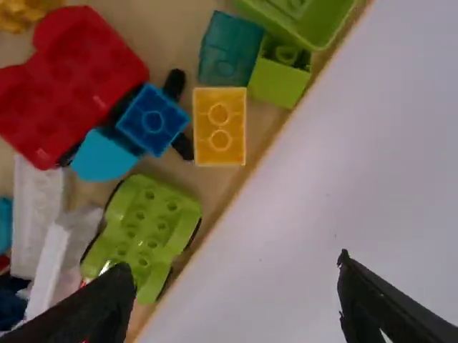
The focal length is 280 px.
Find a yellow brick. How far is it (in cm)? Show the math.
Location: (220, 127)
Endpoints: (219, 87), (219, 165)
Size in pixels = 165 − 87 = 78 px
Actual size ≈ 4.8 cm
Depth = focal length × actual size ÷ size in pixels = 280 × 4.8 ÷ 78 = 17.2 cm
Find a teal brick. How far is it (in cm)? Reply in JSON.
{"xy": [229, 51], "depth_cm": 16.9}
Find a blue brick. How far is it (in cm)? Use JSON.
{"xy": [153, 120], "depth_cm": 17.0}
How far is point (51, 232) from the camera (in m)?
0.18
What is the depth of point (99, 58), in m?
0.16
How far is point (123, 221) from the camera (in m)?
0.19
